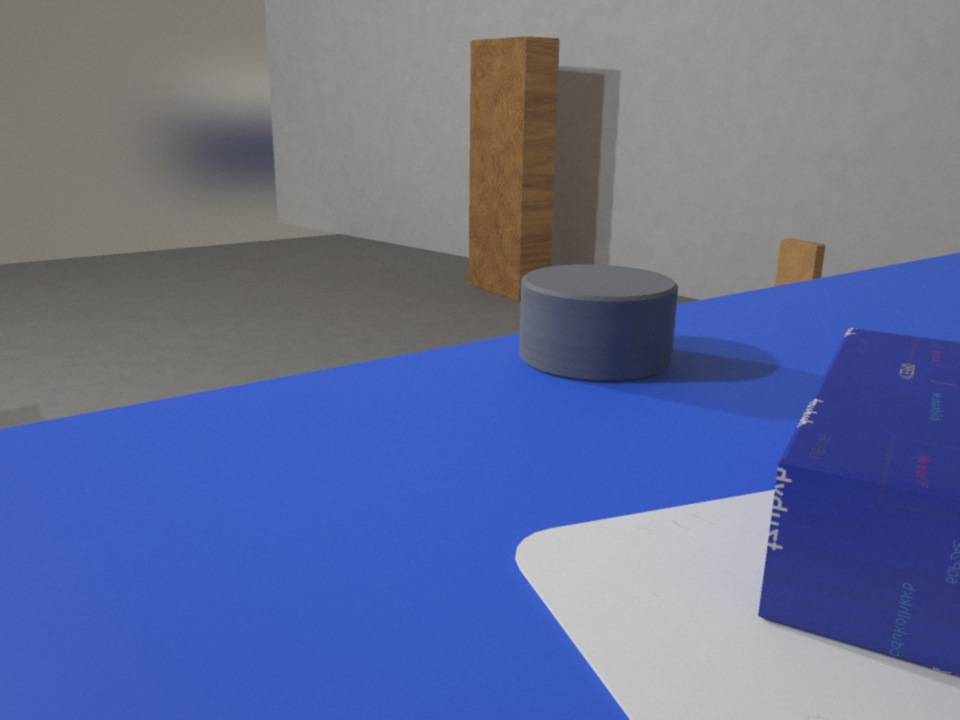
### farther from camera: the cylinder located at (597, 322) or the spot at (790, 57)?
The spot at (790, 57).

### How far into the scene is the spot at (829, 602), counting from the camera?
0.12 metres.

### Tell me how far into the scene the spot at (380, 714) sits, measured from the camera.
0.11 metres.

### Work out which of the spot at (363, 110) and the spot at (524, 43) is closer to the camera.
The spot at (524, 43).

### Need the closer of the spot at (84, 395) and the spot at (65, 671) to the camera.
The spot at (65, 671).

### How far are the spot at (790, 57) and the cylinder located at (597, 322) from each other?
3.13 metres.

